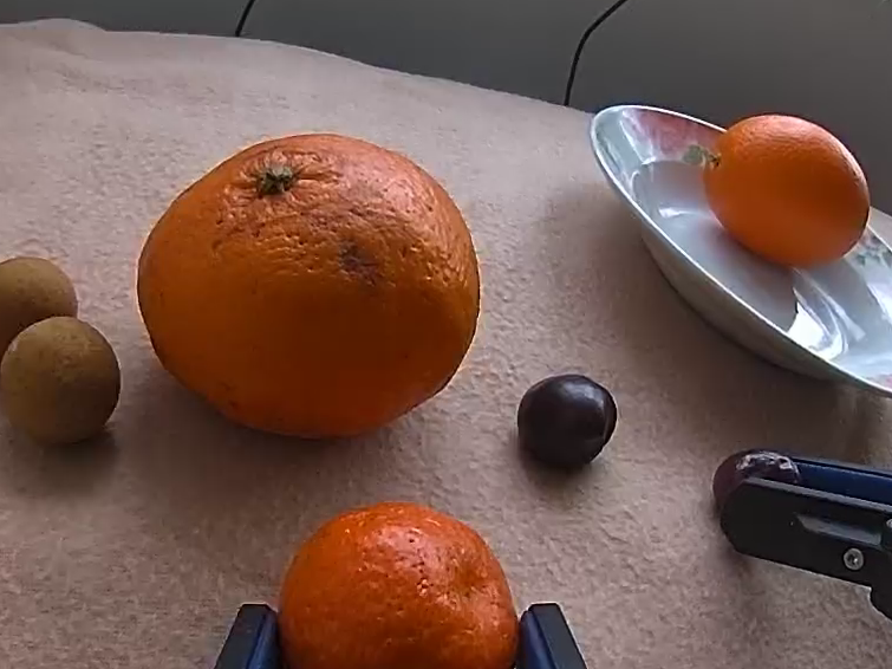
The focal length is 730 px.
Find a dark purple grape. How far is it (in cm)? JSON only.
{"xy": [568, 416], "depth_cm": 16.6}
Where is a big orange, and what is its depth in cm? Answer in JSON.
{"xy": [312, 283], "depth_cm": 12.5}
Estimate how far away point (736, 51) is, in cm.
45.9
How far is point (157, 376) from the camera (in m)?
0.16
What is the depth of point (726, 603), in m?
0.16
